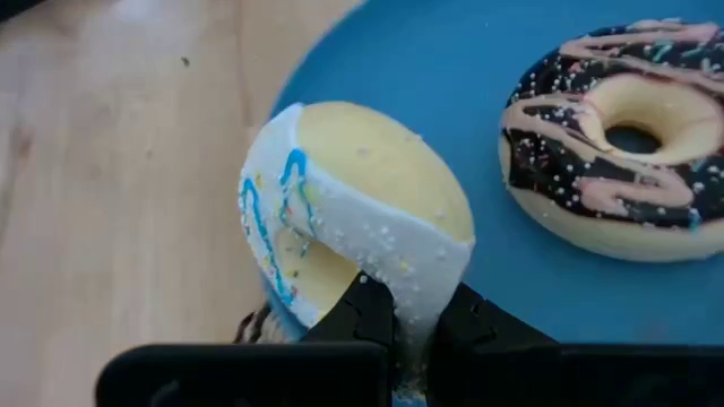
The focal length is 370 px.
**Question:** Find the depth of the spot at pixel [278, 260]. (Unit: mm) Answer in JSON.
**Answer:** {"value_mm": 113}

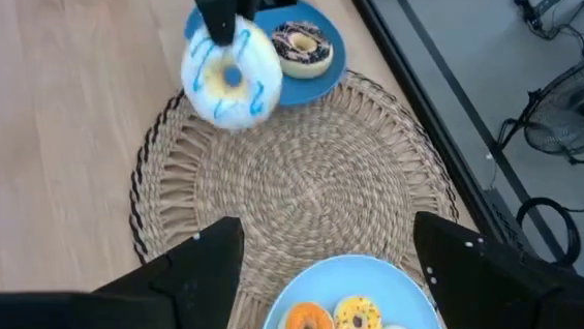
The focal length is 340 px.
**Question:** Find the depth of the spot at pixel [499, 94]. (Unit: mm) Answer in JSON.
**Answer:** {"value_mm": 1842}

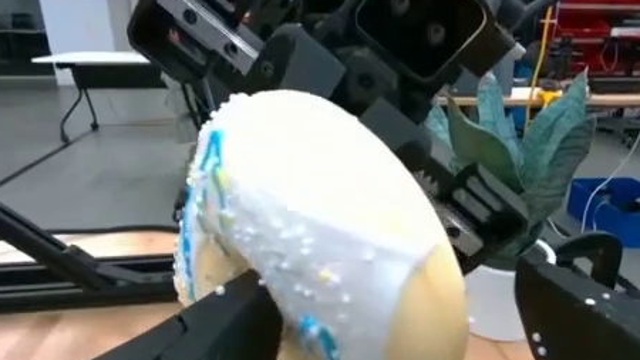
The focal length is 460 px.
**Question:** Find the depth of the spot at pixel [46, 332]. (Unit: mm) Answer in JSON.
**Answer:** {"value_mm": 460}

